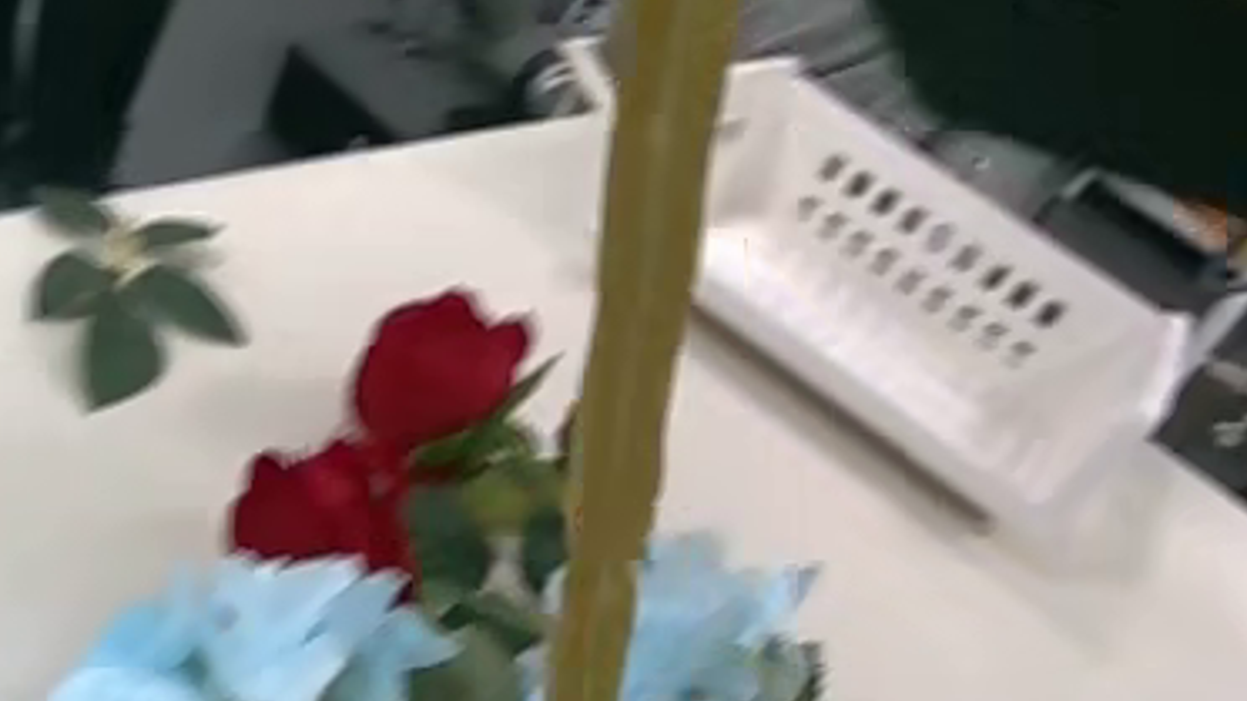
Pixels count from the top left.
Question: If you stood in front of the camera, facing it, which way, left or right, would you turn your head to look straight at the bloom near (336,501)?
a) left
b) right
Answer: b)

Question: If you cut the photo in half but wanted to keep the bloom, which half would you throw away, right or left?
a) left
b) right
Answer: b)

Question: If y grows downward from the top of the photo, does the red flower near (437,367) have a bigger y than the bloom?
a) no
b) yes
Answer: a)

